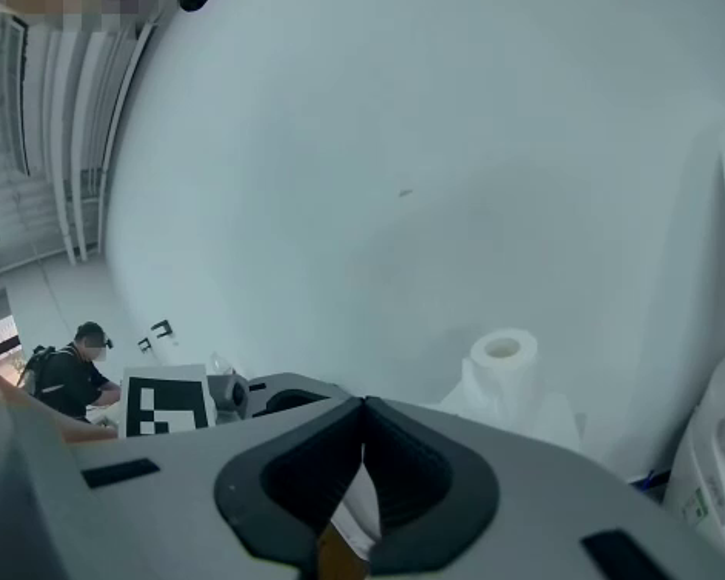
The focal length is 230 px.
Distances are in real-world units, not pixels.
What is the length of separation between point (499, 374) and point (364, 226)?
36.6 centimetres

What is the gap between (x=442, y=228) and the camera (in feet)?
1.310

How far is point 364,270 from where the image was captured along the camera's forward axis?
1.638 ft

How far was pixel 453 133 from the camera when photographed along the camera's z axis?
1.103ft

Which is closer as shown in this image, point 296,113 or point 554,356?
point 554,356

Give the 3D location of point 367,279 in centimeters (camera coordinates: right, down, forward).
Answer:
(1.0, -2.3, 50.3)

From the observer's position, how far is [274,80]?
0.443m

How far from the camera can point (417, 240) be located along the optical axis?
42.7 cm

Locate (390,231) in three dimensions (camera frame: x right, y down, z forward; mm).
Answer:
(54, -115, 446)

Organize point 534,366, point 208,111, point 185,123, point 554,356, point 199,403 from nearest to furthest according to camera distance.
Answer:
point 199,403
point 534,366
point 554,356
point 208,111
point 185,123

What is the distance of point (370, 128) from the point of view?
0.394 metres

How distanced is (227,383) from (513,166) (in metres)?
0.471

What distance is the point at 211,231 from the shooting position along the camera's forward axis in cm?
72.6

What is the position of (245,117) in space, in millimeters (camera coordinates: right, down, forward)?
(-326, -473, 516)

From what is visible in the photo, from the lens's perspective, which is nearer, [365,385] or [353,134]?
[353,134]

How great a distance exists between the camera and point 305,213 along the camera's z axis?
521 millimetres

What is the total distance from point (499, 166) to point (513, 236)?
0.119 metres

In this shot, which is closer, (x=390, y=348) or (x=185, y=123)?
(x=390, y=348)

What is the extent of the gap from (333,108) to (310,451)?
1.816ft

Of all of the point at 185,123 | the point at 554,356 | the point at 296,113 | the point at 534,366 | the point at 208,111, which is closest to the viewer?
the point at 534,366

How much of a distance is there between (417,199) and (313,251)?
27.2 centimetres

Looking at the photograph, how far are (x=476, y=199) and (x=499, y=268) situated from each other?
129 mm

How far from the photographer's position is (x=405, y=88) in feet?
1.116
